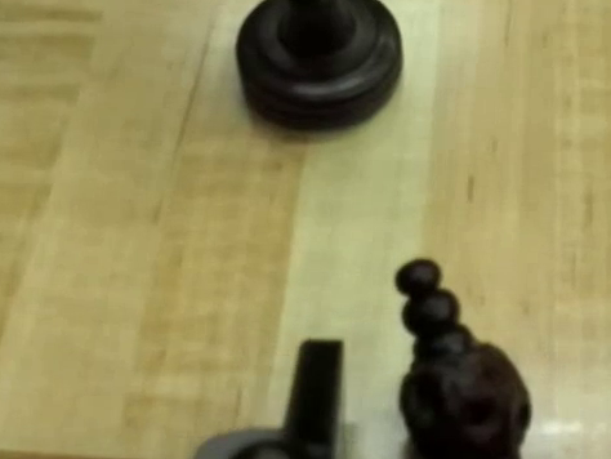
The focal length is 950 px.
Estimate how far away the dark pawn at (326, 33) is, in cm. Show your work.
Physical span ≈ 3.5 cm
Edge pixels: (255, 6), (403, 63)
Apparent span = √((403 - 255)² + (63 - 6)²) = 159 px
Distance = focal length × physical span / apparent span = 950 × 3.5 / 159 = 20.9 cm
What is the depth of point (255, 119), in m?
0.208
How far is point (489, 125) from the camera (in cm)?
20.6
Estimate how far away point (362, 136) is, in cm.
20.5
